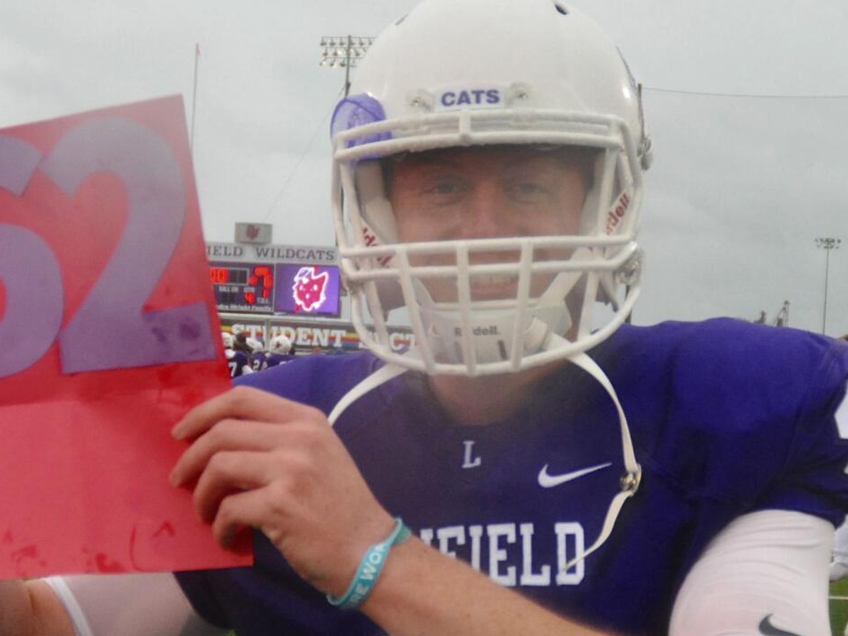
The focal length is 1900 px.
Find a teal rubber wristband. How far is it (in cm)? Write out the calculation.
Position in the image: (370, 569)
Opposite edges: (342, 607), (404, 524)
Span in the image = sqrt((404 - 342)**2 + (607 - 524)**2) = 104 px
Physical span ~ 6.2 cm
Depth = focal length * physical span / span in the image = 1900 * 6.2 / 104 = 113.3 cm
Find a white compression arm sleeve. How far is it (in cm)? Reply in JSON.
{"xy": [764, 598], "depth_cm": 120.6}
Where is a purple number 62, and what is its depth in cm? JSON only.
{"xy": [38, 267], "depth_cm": 125.1}
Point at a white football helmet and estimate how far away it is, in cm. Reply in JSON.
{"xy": [470, 106], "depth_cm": 136.2}
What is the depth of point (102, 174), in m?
1.237
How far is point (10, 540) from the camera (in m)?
1.214
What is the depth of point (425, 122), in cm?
135.5
